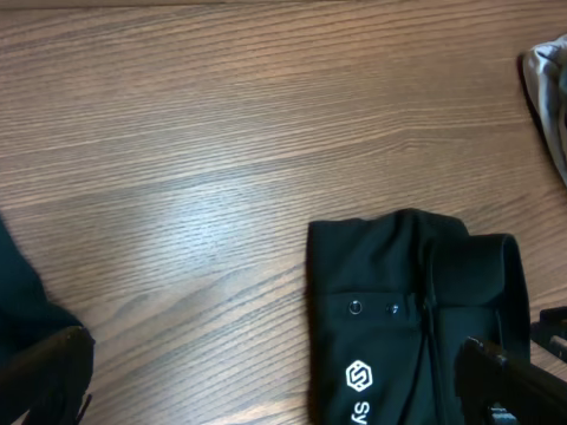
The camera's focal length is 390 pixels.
Prompt: Determine the left-right offset of the dark fabric located at (405,261) from the fingertips. Measure in mm. Roughly is fine. Format: JSON Count right as positive.
Response: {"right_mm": 122}

Prompt: What is the depth gap between the gripper fingertips and the dark fabric located at (405,261), along the approach direction only, in mm? Roughly is fine. Format: JSON
Response: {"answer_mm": 235}

